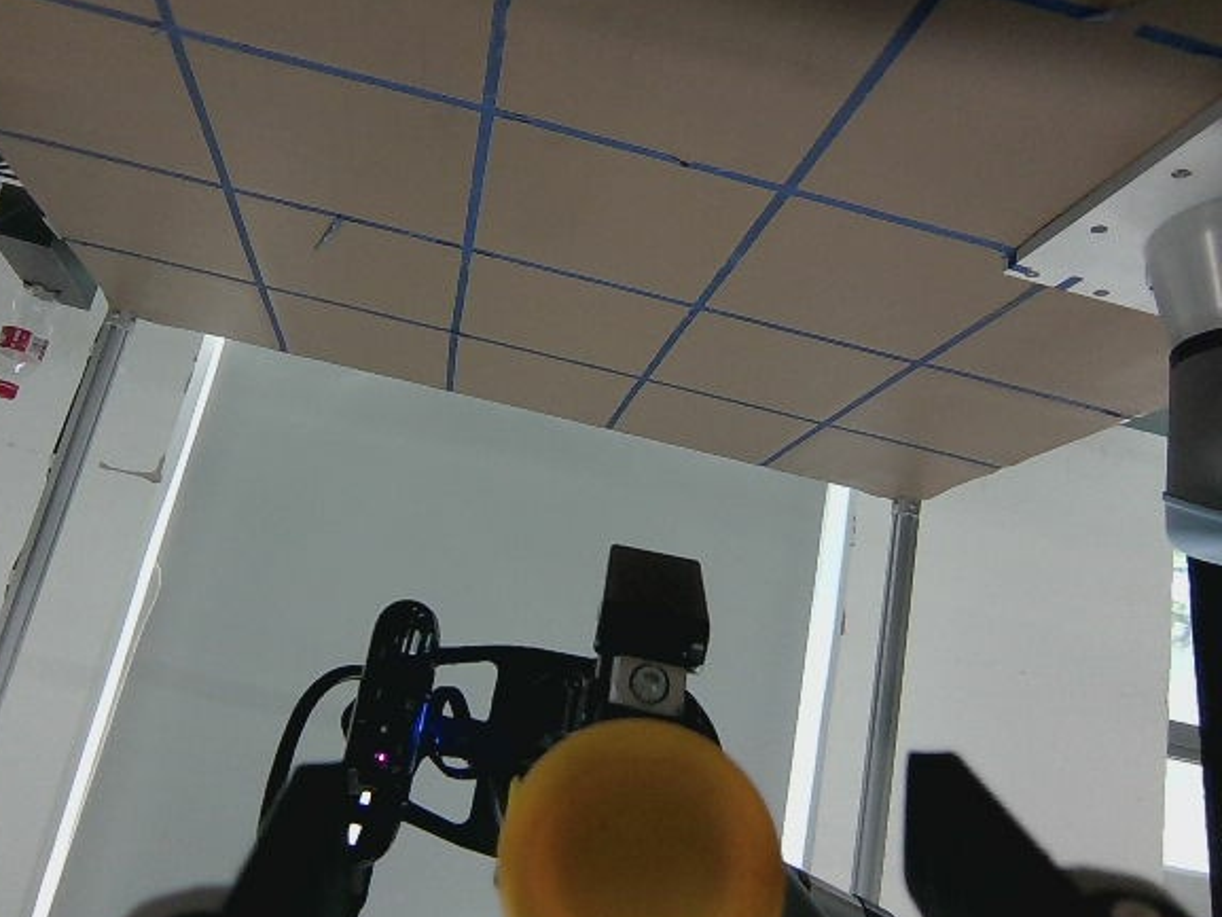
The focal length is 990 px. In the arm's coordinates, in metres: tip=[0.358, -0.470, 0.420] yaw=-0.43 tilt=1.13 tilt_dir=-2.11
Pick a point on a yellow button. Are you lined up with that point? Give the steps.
Yellow button: at (636, 833)
Where the gripper would land if lowered straight down: above the image
Gap right in the image ≈ 0.005 m
Gap up in the image ≈ -0.013 m
Image right, in the arm's axes = (cos(yaw), sin(yaw)) = (cos(-0.43), sin(-0.43)) = (0.909, -0.417)
Image up, in the arm's axes = (-sin(yaw), cos(yaw)) = (0.417, 0.909)
Move = gap right × image right + gap up × image up = 0.005 × (0.909, -0.417) + (-0.013) × (0.417, 0.909) = (-0.001, -0.014) m
Goal = tip + move = (0.358, -0.470) + (-0.001, -0.014) = (0.357, -0.484) m
Distance to move = √((-0.001)² + (-0.014)²) = 0.014 m
Lined up (within 0.02 m)? 0.014 < 0.02, so yes
